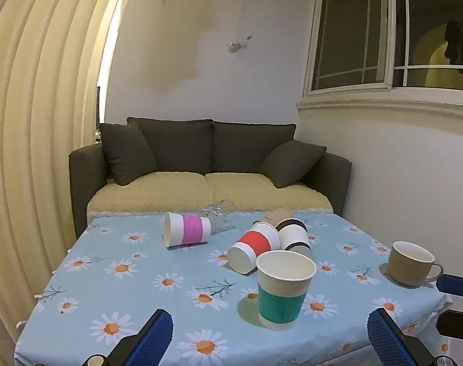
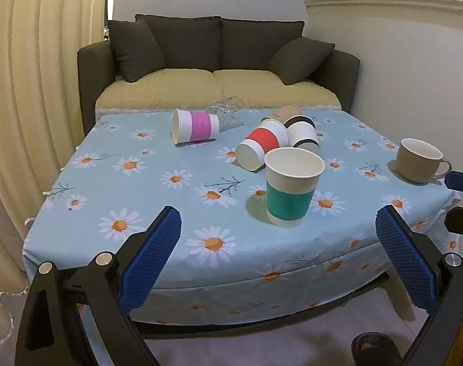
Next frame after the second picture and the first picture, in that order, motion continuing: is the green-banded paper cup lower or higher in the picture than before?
lower
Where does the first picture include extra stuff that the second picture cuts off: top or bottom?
top
